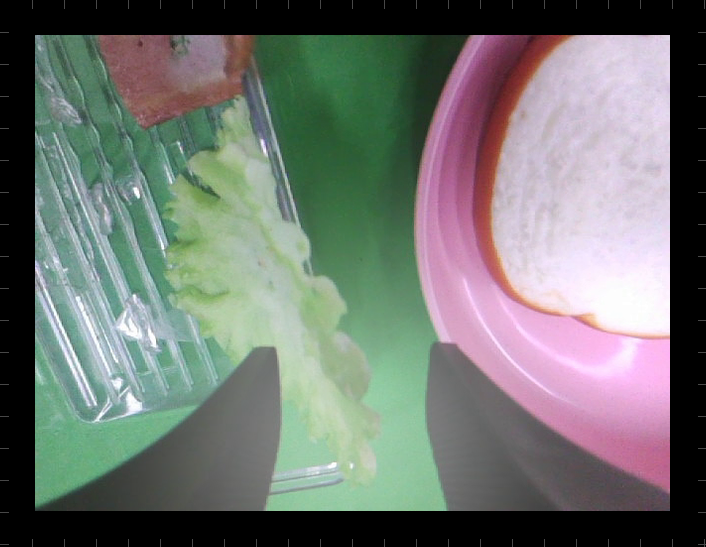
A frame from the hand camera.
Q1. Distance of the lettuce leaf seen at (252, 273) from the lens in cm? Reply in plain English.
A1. I'd say 17.3 cm.

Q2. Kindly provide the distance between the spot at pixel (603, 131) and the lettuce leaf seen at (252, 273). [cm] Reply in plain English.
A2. About 12.0 cm.

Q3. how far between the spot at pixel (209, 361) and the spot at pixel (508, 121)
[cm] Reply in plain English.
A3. My estimate is 14.4 cm.

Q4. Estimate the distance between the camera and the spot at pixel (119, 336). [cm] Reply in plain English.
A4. Somewhere near 19.9 cm.

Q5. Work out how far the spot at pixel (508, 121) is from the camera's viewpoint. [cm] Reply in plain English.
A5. It's 14.7 cm away.

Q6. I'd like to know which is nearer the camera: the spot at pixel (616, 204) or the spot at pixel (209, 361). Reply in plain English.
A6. The spot at pixel (616, 204) is nearer.

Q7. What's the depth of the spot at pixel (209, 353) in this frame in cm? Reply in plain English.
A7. It's 19.9 cm away.

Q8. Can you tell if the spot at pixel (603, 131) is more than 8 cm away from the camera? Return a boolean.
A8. true

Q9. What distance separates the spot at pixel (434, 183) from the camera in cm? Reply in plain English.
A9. Somewhere near 15.0 cm.

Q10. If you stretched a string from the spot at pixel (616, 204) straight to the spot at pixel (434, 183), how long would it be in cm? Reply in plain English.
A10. I get 5.6 cm.

